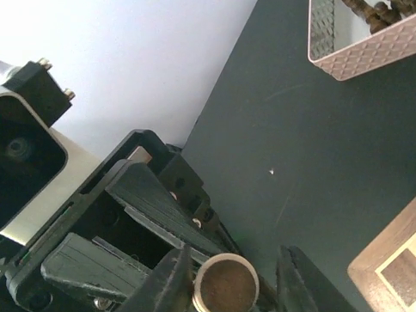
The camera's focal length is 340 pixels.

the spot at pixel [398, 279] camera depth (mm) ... 251
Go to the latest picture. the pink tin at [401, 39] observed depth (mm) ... 296
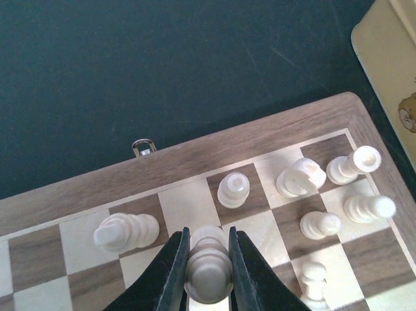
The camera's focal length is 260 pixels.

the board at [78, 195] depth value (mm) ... 155
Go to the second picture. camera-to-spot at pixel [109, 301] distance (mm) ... 139
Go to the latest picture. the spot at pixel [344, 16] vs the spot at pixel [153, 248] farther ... spot at pixel [344, 16]
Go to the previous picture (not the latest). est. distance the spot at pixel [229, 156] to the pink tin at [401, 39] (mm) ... 295
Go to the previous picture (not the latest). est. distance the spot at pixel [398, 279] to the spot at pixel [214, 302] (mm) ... 229
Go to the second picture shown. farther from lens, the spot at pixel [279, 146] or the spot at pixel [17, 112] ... spot at pixel [17, 112]
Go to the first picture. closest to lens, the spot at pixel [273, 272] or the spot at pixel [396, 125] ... spot at pixel [396, 125]
